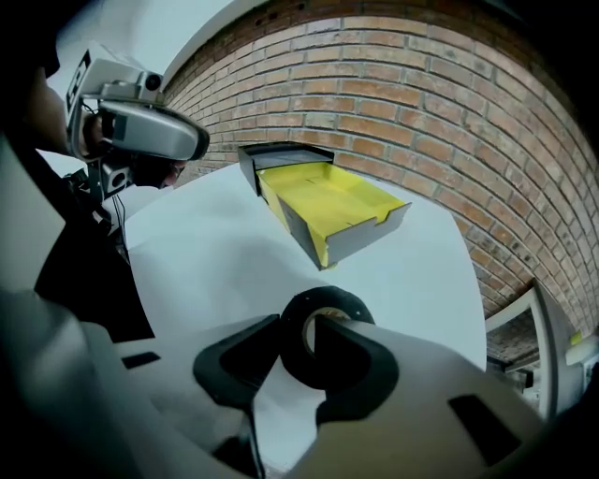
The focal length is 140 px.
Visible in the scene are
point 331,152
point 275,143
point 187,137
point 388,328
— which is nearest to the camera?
point 187,137

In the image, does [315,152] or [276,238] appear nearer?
[276,238]

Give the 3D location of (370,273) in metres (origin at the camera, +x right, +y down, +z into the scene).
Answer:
(0.090, 0.039, 0.169)

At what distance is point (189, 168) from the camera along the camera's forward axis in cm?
106.6

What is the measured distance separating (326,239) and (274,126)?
59.4cm

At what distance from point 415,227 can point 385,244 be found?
0.365 ft

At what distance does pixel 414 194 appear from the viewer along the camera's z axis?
0.363 metres

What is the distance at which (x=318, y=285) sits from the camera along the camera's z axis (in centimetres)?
15.7

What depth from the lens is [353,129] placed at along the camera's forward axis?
13.88 inches

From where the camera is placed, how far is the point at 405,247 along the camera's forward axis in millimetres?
203

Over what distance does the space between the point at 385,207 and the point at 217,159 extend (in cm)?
100.6

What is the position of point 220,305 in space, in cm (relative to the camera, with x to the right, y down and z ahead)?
(-8.7, 6.9, 13.7)

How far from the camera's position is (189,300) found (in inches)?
5.36

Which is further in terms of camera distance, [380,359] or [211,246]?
[211,246]

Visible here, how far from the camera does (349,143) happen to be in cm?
38.6

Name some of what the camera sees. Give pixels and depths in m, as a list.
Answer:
- black tape roll (329, 300): 0.108 m

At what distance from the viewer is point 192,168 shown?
103.7 cm

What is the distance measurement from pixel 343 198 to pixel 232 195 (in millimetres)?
252
